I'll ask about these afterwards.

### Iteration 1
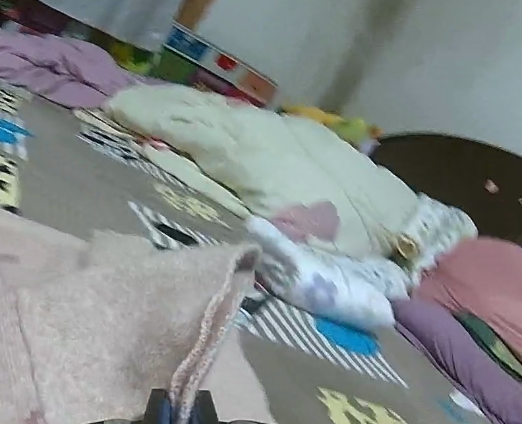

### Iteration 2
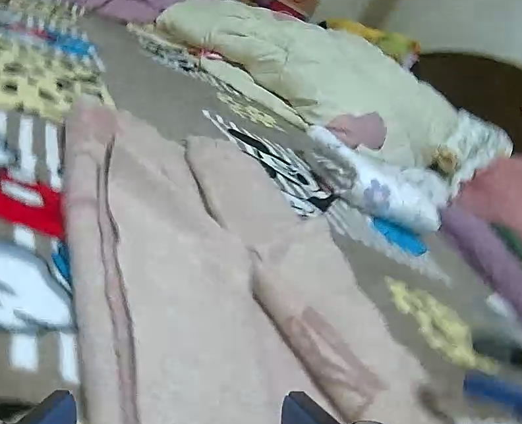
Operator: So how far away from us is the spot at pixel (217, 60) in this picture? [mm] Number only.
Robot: 1179
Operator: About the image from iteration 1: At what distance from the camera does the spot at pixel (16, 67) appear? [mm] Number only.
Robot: 1160
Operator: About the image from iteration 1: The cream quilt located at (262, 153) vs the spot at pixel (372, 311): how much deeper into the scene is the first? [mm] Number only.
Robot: 399
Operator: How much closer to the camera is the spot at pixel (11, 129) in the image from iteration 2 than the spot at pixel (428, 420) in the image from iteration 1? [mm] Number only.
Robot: 182
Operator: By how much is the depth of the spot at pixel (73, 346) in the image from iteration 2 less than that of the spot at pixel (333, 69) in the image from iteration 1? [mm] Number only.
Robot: 1925
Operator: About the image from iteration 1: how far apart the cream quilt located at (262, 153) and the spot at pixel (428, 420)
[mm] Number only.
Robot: 696
